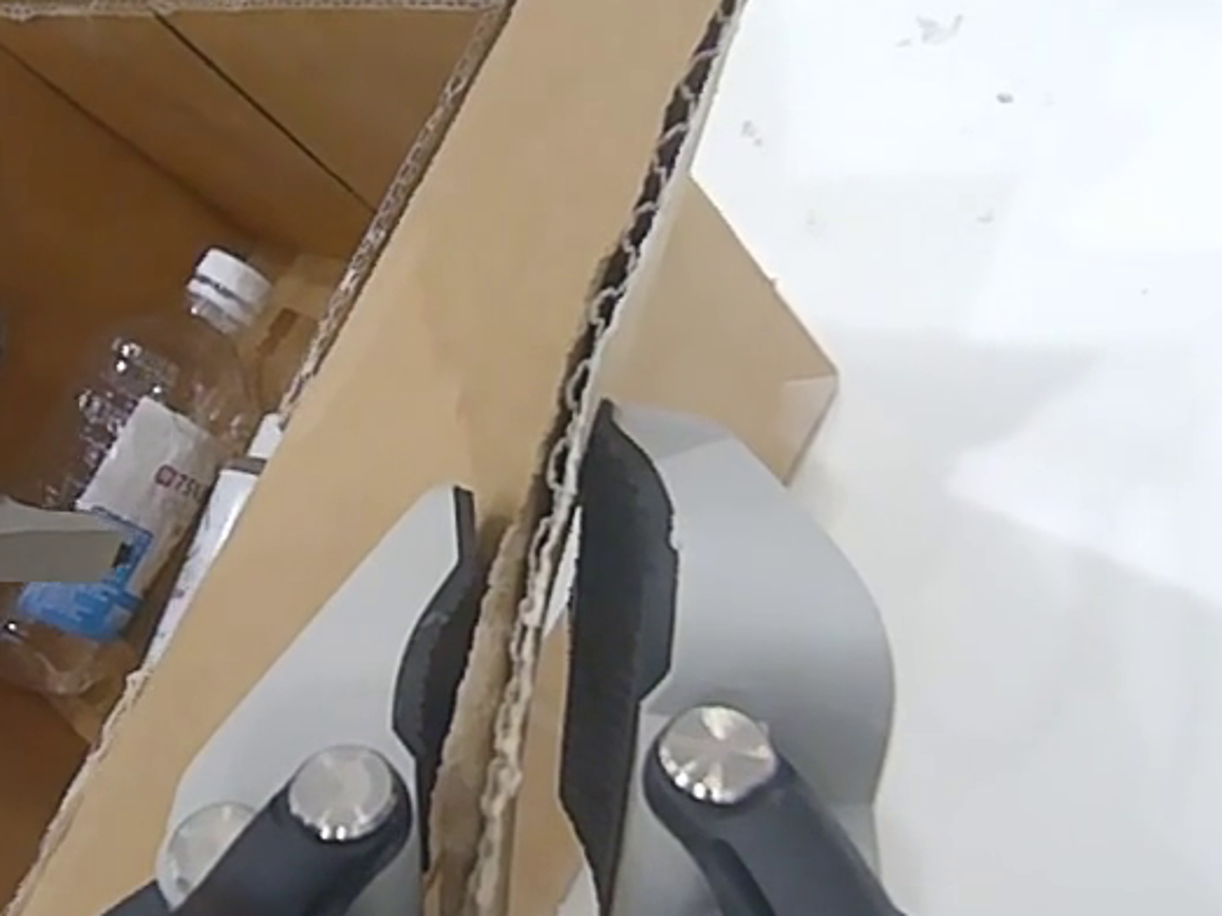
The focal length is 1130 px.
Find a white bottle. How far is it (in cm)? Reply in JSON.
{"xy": [164, 407], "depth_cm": 42.5}
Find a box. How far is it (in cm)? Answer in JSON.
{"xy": [164, 31], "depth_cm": 31.2}
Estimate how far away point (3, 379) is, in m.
0.409
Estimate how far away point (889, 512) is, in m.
0.293
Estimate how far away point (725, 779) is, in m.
0.082
